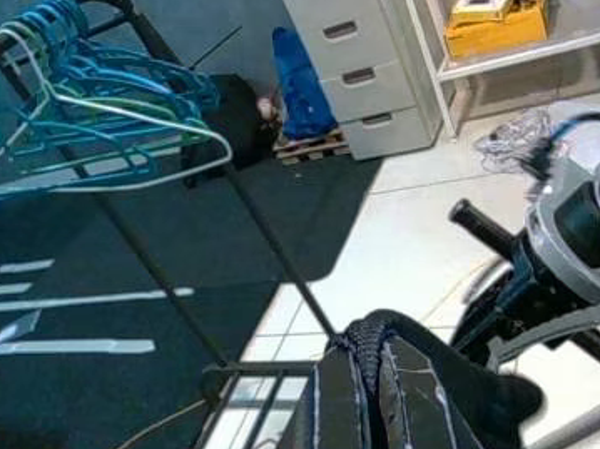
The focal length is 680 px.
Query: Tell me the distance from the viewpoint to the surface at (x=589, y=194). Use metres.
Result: 0.312 m.
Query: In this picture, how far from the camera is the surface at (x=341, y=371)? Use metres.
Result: 0.095 m.
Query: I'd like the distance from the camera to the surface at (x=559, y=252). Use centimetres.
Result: 31.8 cm.
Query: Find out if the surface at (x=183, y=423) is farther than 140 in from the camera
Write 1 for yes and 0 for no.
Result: 0
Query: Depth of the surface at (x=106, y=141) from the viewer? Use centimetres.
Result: 77.7 cm.
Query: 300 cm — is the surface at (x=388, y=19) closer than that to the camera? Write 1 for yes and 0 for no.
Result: 1
